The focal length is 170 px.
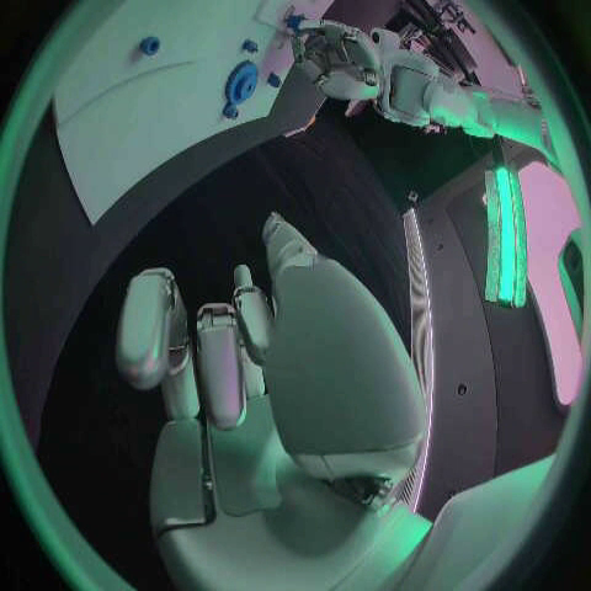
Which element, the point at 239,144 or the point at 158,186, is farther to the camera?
the point at 239,144

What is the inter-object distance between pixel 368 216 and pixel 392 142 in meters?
1.42

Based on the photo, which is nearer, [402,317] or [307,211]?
[307,211]

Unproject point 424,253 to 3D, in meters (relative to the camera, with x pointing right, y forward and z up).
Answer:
(1.710, 1.709, 0.434)

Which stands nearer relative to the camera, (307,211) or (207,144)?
(207,144)

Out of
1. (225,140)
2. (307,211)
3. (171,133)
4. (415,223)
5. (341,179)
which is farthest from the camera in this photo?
(415,223)

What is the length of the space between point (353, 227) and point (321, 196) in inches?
14.00

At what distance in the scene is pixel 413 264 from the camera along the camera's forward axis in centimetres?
178.4

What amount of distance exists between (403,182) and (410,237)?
2.481 feet

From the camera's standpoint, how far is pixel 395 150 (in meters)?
1.83

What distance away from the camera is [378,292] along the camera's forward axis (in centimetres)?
128.6

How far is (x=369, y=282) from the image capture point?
48.57 inches

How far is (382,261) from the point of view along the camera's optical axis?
142.5 cm

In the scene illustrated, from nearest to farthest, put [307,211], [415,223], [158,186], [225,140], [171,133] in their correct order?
[171,133] → [158,186] → [225,140] → [307,211] → [415,223]

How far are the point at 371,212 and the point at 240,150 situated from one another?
1.54 meters

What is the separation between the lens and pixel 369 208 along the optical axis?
1.51m

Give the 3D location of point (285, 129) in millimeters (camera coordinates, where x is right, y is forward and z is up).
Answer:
(-22, 480, 471)

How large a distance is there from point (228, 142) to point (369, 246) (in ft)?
4.42

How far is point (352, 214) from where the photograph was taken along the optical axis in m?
1.27

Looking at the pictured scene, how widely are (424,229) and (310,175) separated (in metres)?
1.91

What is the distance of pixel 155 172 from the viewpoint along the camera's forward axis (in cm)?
16.4

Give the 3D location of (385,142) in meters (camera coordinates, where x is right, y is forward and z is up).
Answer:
(1.392, 1.813, 1.802)

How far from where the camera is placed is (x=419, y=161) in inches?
69.73
